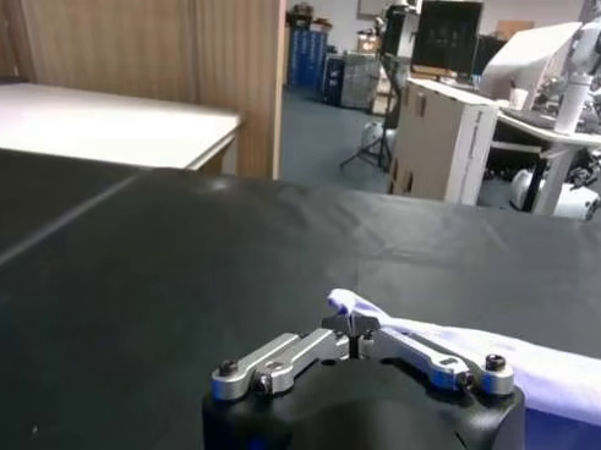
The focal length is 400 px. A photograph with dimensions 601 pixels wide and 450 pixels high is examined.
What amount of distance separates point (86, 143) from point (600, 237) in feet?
2.876

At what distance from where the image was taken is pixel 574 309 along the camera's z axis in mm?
388

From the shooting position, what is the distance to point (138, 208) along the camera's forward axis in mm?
521

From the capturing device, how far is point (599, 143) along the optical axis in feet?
4.088

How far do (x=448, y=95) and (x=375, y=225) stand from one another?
36.02 inches

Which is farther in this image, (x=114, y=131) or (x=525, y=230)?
(x=114, y=131)

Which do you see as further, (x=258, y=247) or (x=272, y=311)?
(x=258, y=247)

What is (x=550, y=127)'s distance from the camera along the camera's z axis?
54.18 inches

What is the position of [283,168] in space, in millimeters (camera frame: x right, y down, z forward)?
(-135, -472, 3377)

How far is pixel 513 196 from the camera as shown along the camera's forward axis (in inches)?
117.64

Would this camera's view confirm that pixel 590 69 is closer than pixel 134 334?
No

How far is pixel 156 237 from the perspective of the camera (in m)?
0.457

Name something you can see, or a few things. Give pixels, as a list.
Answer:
- T-shirt (553, 373)

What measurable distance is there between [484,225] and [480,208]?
0.214 ft

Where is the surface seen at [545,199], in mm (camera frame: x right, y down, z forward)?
(960, -98, 1495)

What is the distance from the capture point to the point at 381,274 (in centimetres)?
42.2

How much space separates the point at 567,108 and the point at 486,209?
956 millimetres

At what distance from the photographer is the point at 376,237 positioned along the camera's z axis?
497 millimetres
